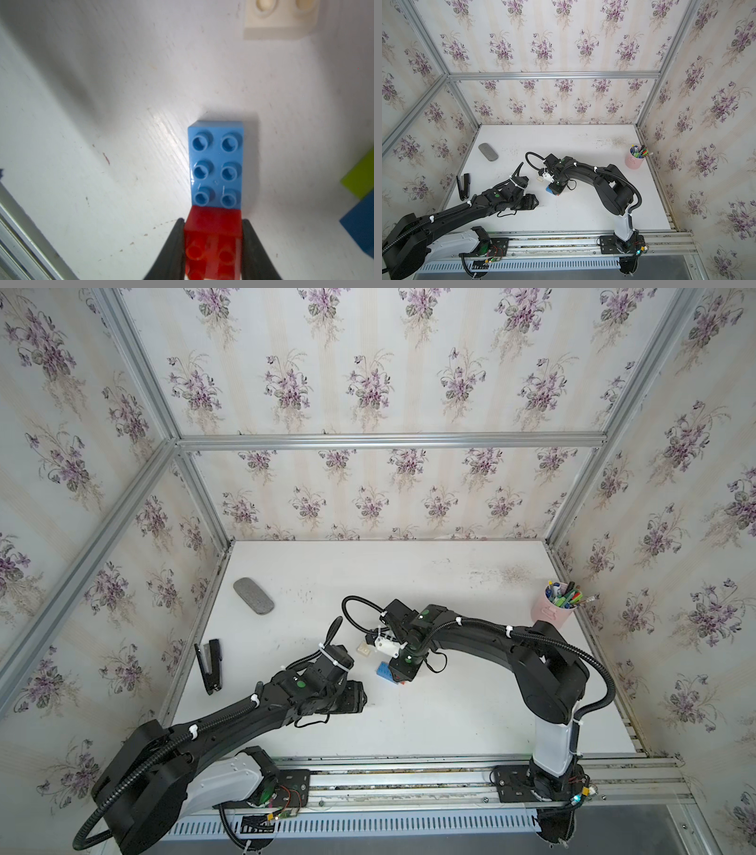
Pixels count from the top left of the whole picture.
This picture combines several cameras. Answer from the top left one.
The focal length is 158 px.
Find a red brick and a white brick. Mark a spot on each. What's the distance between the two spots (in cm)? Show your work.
Red brick: pixel (213, 232), depth ≈ 7.7 cm
White brick: pixel (280, 21), depth ≈ 7.3 cm
Offset across the image ≈ 9.9 cm
Depth offset = 7.7 - 7.3 = 0.4 cm
Total distance = sqrt(offset across the image^2 + depth offset^2) = sqrt(9.9^2 + 0.4^2) = 9.9 cm
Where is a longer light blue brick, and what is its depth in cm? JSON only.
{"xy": [217, 164], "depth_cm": 8.3}
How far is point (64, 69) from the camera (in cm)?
9.3
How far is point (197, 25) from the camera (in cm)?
7.8
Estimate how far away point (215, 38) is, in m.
0.078
